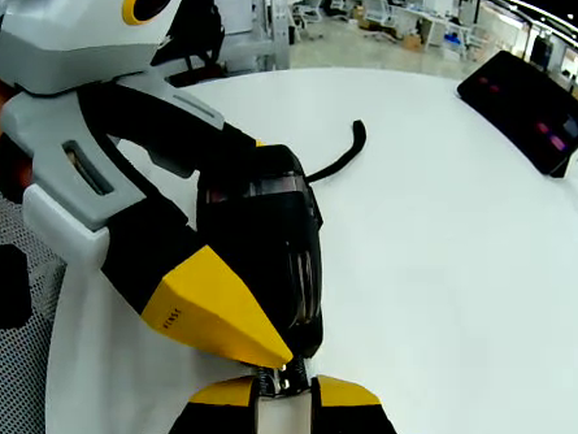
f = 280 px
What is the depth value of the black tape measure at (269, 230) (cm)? Close to 10.1cm.
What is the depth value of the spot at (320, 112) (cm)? Close to 31.7cm.
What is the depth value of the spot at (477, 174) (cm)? Close to 22.4cm.
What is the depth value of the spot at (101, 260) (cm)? Close to 6.8cm.
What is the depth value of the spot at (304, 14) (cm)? Close to 349.5cm.
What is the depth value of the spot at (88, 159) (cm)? Close to 7.2cm.
